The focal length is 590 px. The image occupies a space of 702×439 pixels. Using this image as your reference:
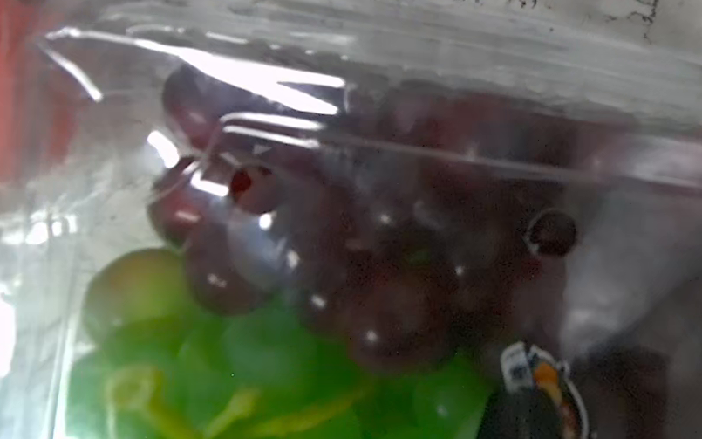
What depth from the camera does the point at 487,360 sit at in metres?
0.107

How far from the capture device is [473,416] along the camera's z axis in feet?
0.359

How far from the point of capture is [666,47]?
5.86 inches

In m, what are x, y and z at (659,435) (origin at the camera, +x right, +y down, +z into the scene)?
(0.055, 0.036, 0.102)

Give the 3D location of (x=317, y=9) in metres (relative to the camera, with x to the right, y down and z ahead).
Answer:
(-0.009, -0.052, 0.156)

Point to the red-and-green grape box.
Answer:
(337, 277)

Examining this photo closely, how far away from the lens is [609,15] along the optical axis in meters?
0.149

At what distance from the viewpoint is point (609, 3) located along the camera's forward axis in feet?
0.486

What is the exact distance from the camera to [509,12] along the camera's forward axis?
151 mm

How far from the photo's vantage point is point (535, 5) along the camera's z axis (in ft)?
0.493

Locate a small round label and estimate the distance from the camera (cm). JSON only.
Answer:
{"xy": [555, 395], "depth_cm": 9.4}

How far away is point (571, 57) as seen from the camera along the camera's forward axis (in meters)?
0.154
